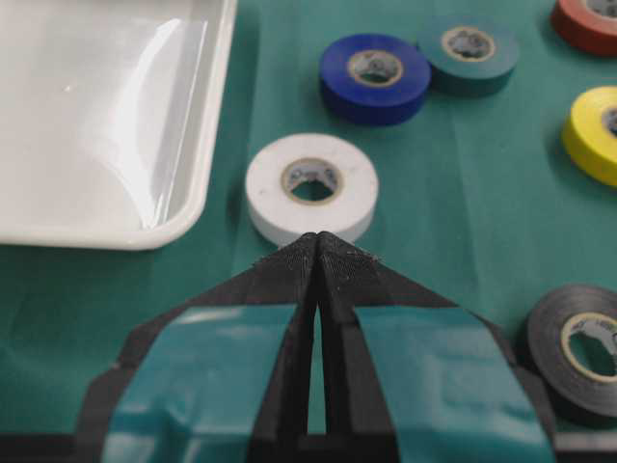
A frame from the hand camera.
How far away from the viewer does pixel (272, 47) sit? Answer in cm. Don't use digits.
Forty-five centimetres
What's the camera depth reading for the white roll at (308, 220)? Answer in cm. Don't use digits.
Thirty-three centimetres
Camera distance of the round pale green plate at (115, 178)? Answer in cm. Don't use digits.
Round pale green plate not found
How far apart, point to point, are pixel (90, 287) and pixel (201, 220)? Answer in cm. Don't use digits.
Seven centimetres
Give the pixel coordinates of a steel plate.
No steel plate in view
